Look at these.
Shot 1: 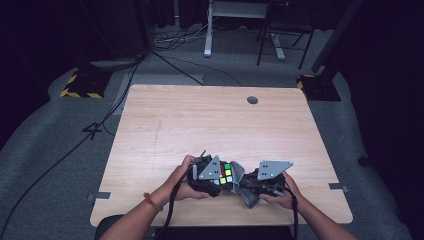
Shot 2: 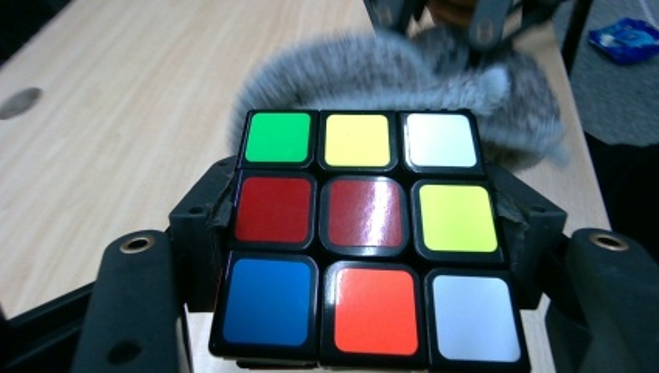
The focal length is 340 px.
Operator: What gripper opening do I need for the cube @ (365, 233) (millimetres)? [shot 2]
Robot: 19 mm.
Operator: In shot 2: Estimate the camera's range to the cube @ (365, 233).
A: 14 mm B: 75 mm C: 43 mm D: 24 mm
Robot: B
